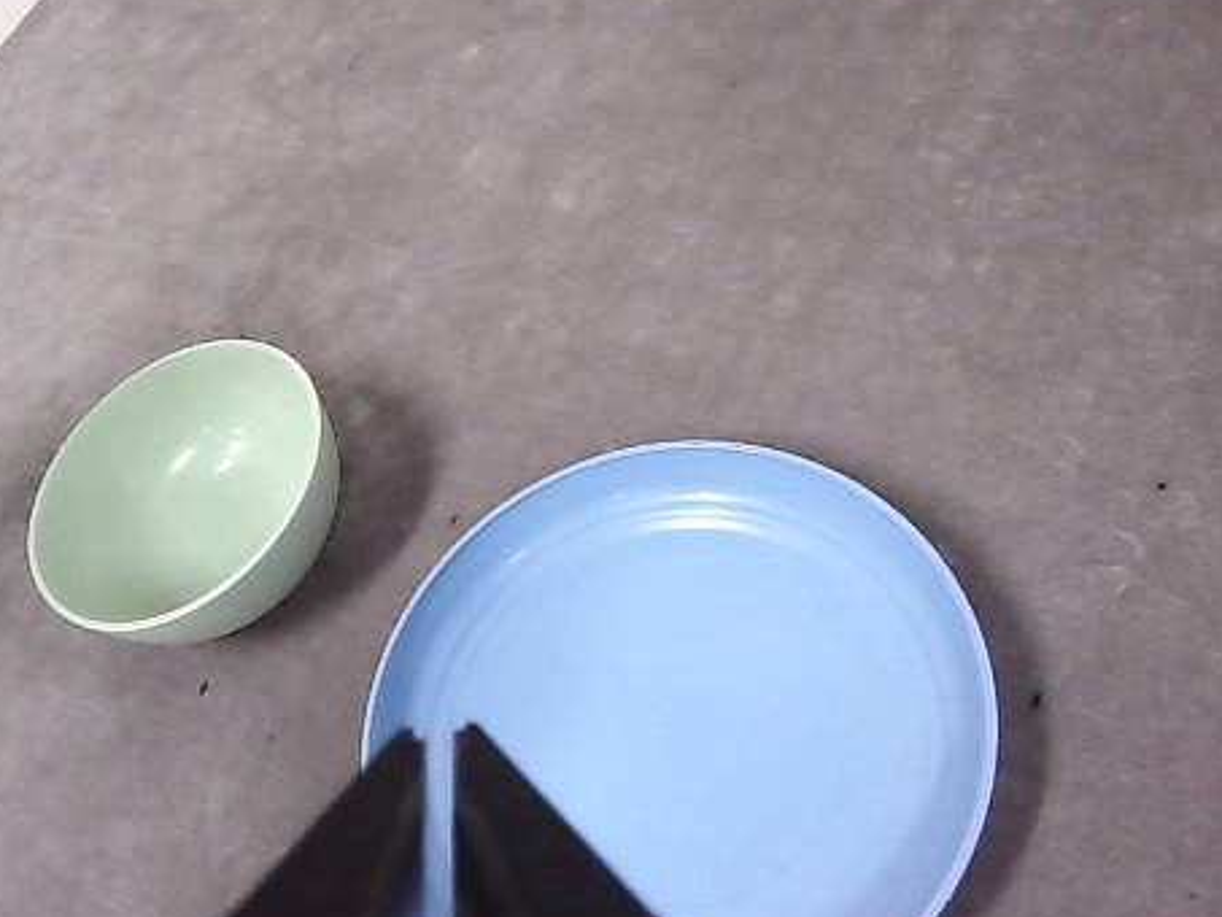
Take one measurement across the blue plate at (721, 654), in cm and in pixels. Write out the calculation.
True size ≈ 19.5 cm
Edge pixels: (377, 680), (991, 766)
Size in the image = √((991 − 377)² + (766 − 680)²) = 620 px
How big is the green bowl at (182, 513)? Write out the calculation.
True size ≈ 13.2 cm
Edge pixels: (71, 619), (309, 380)
Size in the image = √((309 − 71)² + (619 − 380)²) = 337 px
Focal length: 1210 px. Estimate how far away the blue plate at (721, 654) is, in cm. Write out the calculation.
Distance from the camera = focal length × true size ÷ size in the image = 1210 × 19.5 ÷ 620 = 38.1 cm
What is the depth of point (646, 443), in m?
0.47
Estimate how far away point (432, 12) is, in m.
0.68
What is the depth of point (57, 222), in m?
0.72
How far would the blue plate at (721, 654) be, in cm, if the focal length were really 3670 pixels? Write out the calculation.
Distance from the camera = focal length × true size ÷ size in the image = 3670 × 19.5 ÷ 620 = 115.4 cm
